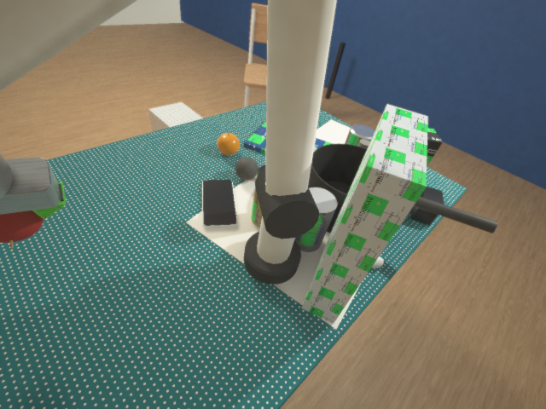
estimated depth of the phone at (218, 204)	0.615 m.
which farther the box at (371, 210) or the ball at (246, 168)	The ball.
line length the ball at (246, 168) to point (289, 269)	0.280 m.
distance camera to point (307, 224)	0.412 m.
direct distance the box at (371, 210)–point (20, 28)	0.304 m.
point (131, 369) z-depth	0.379 m.
point (20, 28) depth (from camera)	0.156 m.
foreground pick, point (28, 2) vs point (289, 89)	Point (28, 2).
